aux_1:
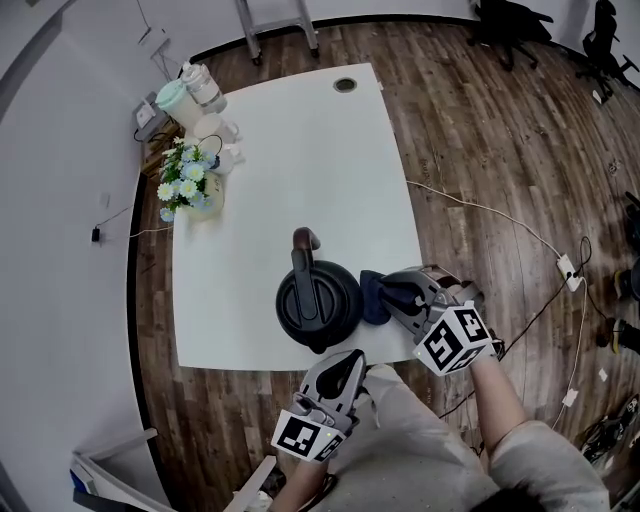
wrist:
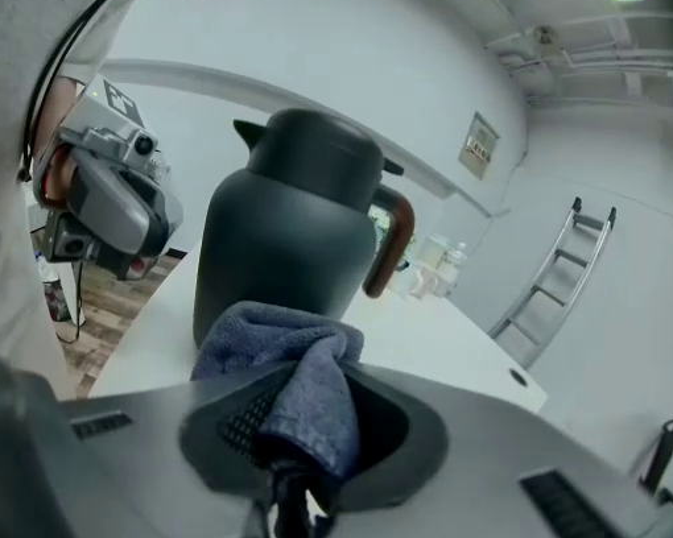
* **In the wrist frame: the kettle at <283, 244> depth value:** 103 mm
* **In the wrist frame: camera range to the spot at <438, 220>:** 1835 mm
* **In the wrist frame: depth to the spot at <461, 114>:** 1357 mm
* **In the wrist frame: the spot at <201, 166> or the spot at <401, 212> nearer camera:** the spot at <401, 212>
